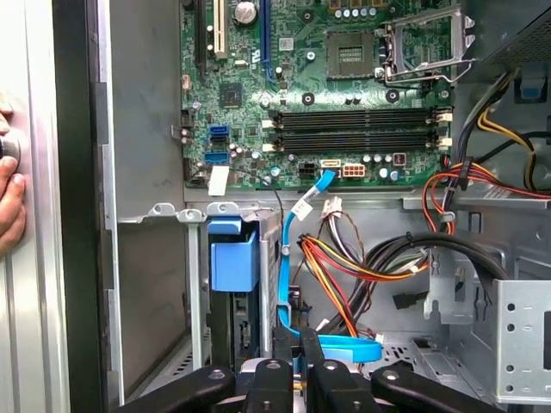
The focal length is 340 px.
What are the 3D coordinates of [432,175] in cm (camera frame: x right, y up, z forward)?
(13.2, 2.9, 28.4)

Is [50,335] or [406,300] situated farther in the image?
[50,335]

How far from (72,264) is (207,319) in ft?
0.250

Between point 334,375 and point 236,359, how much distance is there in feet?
0.325

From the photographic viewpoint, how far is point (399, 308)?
32.5cm

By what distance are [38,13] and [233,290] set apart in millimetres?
378

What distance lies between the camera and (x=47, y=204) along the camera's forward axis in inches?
14.38

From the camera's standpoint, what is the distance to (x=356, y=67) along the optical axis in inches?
12.00

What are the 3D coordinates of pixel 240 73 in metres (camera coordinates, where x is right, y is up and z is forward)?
(-0.033, 0.129, 0.318)

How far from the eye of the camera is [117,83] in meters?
0.227

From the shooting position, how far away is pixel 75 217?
174 mm

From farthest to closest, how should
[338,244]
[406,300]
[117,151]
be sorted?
1. [406,300]
2. [338,244]
3. [117,151]

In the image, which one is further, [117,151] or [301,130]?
[301,130]

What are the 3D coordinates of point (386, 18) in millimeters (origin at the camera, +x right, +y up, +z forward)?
(99, 172, 301)

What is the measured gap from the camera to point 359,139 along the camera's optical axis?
30.5cm

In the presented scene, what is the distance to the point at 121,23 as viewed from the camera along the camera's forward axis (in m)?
0.232

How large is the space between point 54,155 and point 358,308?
345mm

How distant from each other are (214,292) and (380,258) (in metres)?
0.149

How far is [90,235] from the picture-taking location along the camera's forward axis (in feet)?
0.570

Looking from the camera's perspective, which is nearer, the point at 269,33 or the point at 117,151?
the point at 117,151

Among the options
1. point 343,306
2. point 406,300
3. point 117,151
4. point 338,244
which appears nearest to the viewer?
point 117,151

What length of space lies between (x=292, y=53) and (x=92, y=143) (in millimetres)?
209

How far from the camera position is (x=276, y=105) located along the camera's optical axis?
31.6 cm
